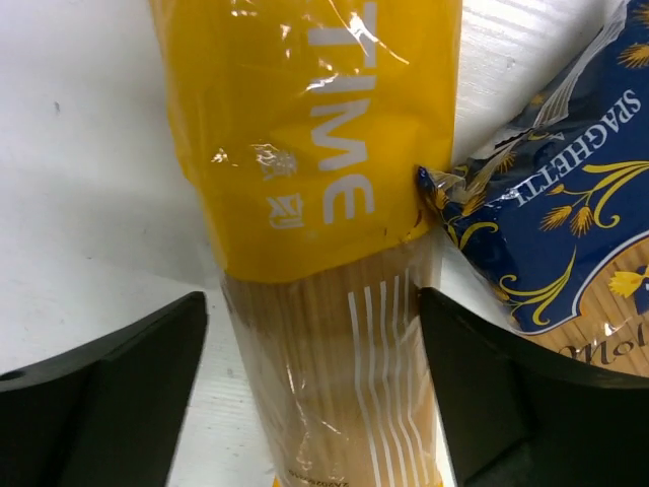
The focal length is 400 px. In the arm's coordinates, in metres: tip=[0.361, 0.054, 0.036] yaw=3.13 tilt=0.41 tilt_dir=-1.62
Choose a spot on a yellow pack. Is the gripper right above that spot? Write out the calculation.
Yellow pack: at (307, 103)
Spot straight below the gripper: (312, 298)
Gap right in the picture ≈ 0.001 m
Gap up in the picture ≈ 0.072 m
Picture right, in the arm's axes = (cos(yaw), sin(yaw)) = (cos(3.13), sin(3.13)) = (-1.000, 0.012)
Picture up, in the arm's axes = (-sin(yaw), cos(yaw)) = (-0.012, -1.000)
Move = gap right · picture right + gap up · picture up = 0.001 · (-1.000, 0.012) + 0.072 · (-0.012, -1.000) = (-0.002, -0.072) m
New position = tip + move = (0.361, 0.054) + (-0.002, -0.072) = (0.359, -0.018) m
Distance to move = √((-0.002)² + (-0.072)²) = 0.072 m
Lined up (within 0.02 m)? 0.072 ≥ 0.02, so no
